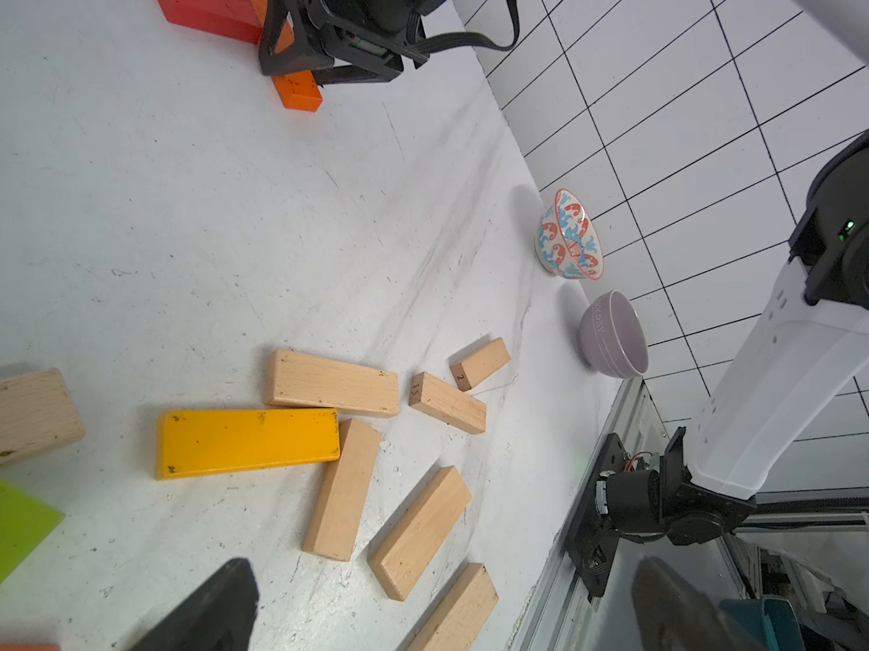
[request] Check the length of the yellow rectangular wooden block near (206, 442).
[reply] 9.1 cm
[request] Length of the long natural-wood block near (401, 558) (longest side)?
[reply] 9.1 cm
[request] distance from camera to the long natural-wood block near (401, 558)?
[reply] 25.0 cm
